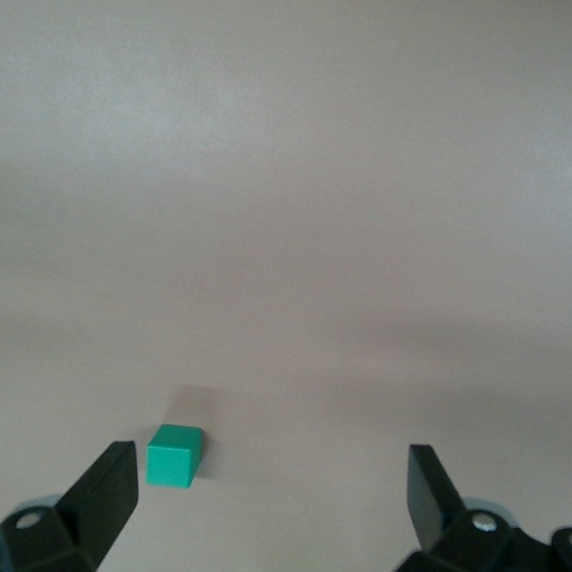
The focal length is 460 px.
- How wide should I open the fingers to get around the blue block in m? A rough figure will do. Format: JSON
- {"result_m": 0.06}
